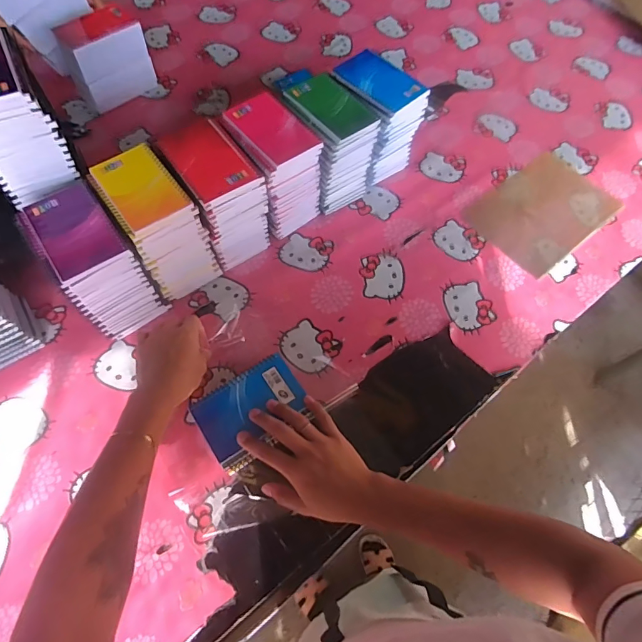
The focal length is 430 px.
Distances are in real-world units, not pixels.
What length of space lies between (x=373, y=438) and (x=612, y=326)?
152.3 centimetres

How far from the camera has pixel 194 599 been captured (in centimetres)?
48.9

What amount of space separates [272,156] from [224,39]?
59.7 centimetres

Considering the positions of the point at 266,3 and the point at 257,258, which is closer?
the point at 257,258

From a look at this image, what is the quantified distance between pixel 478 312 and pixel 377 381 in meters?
0.200

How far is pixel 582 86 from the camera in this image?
93.5 cm

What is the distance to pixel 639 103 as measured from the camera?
915 mm

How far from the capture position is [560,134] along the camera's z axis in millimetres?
865

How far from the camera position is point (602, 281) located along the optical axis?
2.307 ft

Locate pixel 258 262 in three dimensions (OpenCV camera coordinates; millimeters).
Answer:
(-101, -95, 696)

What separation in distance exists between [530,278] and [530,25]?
727mm

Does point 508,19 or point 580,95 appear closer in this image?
point 580,95

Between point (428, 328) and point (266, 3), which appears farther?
point (266, 3)

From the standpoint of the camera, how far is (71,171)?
0.568 meters

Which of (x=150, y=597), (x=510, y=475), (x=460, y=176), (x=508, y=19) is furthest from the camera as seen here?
(x=510, y=475)

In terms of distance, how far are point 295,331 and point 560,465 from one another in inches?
51.16

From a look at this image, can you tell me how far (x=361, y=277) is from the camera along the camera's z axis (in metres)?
0.687

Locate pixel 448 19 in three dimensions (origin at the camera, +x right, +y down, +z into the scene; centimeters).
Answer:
(30.7, -72.7, 103.2)

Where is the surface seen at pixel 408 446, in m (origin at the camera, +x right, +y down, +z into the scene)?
(0.118, 0.168, 0.574)

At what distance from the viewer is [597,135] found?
86.5 centimetres

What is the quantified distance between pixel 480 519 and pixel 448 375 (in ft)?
0.765

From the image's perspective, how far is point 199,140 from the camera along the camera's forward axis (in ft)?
1.939

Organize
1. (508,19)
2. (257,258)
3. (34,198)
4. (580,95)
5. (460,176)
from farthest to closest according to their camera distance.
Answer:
(508,19)
(580,95)
(460,176)
(257,258)
(34,198)
